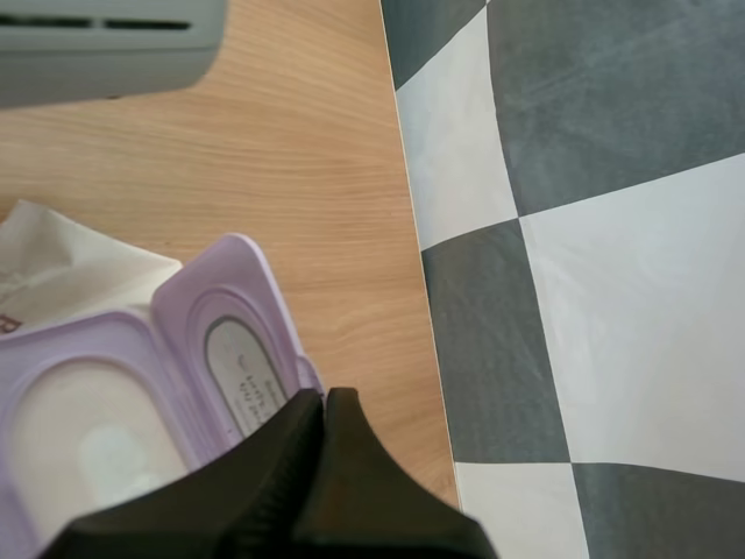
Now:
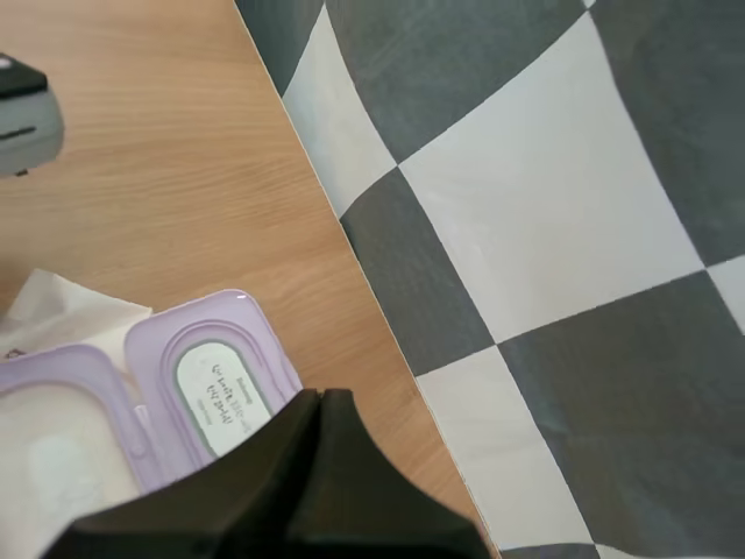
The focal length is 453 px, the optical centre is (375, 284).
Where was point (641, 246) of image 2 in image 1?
out of view
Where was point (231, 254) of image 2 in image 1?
[296, 263]
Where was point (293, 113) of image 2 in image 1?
[402, 117]
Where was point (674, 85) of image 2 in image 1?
out of view
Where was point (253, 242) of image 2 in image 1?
[324, 255]
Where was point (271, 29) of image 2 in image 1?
[407, 17]
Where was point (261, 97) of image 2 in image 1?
[375, 88]
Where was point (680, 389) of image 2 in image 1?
out of view
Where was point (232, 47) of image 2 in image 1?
[361, 22]
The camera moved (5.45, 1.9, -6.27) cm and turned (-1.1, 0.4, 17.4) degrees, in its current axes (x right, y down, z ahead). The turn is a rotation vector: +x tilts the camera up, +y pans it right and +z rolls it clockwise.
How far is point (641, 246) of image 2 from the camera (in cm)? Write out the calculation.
Match in image 1: out of view, so can't triangulate
Depth: about 23.8 cm
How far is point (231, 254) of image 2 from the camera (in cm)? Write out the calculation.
Match in image 1: (296, 263)
Lens distortion: small
Corrected for the turn = (296, 263) rotated by (1.1, -0.4, -17.4) degrees = (289, 279)
Disparity in x = 289 - 231 = 58 px
Pixels from centre = 289 - 375 = -86 px
Depth = (focal length * move right - pixels from centre * move ahead) / disparity = (453 * 5.45 - (-86) * (-6.27)) / 58 = (2468.85 - 539.22) / 58 = 1929.63 / 58 = 33.3 cm
